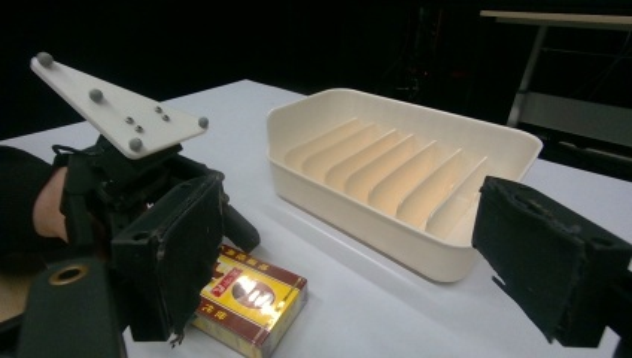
Operator: Is the surface at (69, 267) farther from the camera than the surface at (428, 199), or is it the other way around?
Robot: surface at (428, 199)
Operator: what is distance of the surface at (564, 102) to the camera
(in inches) Digits only.
Robot: 56.3
Operator: Compared with the surface at (342, 194), is the surface at (419, 145) closer to the camera?
Robot: No
Operator: Could you estimate how far the surface at (38, 266) is from the camera, in inches? Digits only.
Robot: 10.9
